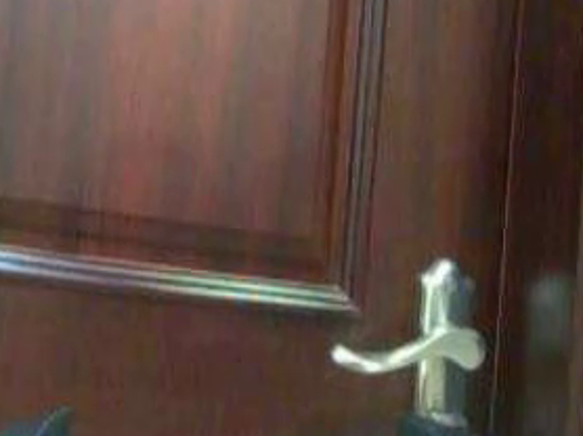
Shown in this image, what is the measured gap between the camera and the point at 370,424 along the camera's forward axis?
1.837ft

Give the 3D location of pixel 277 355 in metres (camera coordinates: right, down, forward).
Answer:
(-0.013, 0.081, 0.544)

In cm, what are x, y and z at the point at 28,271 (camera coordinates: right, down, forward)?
(-20.2, 3.1, 50.1)

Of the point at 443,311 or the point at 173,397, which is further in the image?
the point at 443,311

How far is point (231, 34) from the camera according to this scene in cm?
54.0

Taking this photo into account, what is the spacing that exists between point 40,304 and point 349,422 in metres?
0.25

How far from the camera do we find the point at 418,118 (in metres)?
0.57

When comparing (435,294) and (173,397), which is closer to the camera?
(173,397)

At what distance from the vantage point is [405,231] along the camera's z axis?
569mm

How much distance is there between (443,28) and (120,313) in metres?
0.31

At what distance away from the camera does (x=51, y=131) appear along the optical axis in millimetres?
508

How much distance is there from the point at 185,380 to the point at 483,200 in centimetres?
26.6

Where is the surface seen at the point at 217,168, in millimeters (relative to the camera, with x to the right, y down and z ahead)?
(-60, -30, 536)

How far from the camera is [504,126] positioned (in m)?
0.58

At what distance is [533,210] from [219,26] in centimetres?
26.4

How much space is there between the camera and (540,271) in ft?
1.75

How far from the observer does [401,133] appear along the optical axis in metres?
0.57

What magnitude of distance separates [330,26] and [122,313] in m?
0.24

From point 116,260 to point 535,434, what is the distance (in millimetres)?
325

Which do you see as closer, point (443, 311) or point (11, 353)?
point (11, 353)

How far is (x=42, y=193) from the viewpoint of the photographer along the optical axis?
506 millimetres
